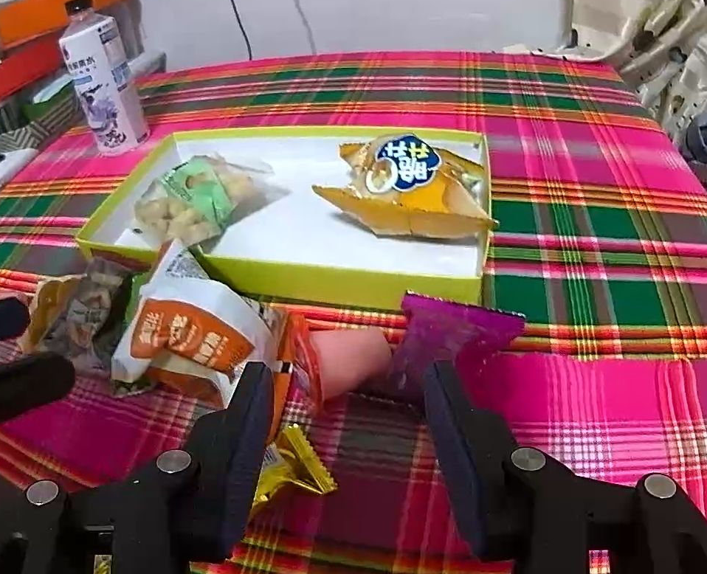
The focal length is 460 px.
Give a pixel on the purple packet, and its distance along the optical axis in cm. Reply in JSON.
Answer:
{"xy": [447, 337], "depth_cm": 19.9}

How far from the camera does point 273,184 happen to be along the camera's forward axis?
351mm

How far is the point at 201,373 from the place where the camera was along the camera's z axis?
195mm

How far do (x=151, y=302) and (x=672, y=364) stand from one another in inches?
10.57

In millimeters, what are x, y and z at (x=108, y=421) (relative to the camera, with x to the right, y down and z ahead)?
(-138, 78, 222)

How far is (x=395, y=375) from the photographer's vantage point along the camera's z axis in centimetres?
20.0

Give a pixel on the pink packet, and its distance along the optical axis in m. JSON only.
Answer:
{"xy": [351, 355], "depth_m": 0.207}

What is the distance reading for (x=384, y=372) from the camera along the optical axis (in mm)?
206

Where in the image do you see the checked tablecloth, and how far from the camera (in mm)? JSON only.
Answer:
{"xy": [606, 212], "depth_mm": 296}

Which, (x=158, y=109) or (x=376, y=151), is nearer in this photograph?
(x=376, y=151)

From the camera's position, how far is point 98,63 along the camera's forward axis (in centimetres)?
36.5

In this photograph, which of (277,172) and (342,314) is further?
(277,172)

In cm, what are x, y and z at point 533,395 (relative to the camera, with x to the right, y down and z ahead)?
(8.9, 5.5, 20.9)

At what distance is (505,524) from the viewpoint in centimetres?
6.8

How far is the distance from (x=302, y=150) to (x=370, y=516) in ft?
0.931

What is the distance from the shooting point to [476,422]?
0.093 meters

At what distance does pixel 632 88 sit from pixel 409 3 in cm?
42.4

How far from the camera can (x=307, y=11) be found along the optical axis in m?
0.715

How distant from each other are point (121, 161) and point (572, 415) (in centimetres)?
46.9

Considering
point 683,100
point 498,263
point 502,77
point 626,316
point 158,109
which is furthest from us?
point 683,100
